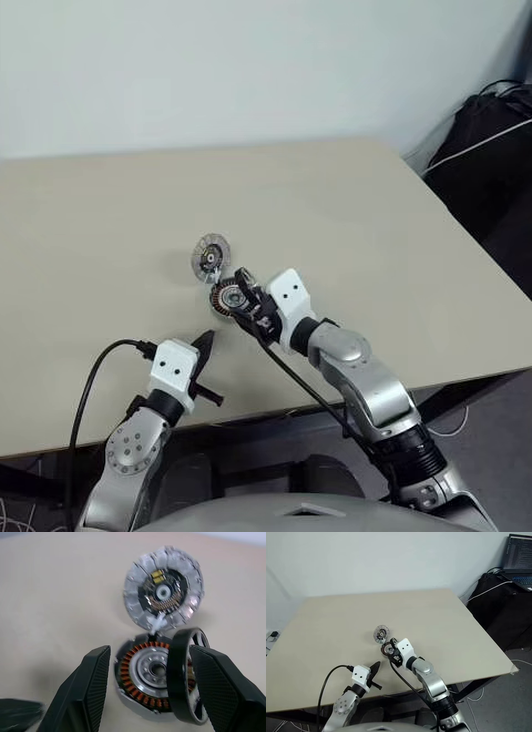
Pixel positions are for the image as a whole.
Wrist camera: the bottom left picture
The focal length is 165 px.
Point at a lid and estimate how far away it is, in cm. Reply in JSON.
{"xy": [164, 590], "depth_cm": 18.5}
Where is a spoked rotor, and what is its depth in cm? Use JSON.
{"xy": [184, 676], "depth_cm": 10.9}
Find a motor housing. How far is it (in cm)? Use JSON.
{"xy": [151, 682], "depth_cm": 15.8}
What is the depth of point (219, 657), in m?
0.078
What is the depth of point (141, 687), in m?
0.154
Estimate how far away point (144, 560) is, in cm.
16.7
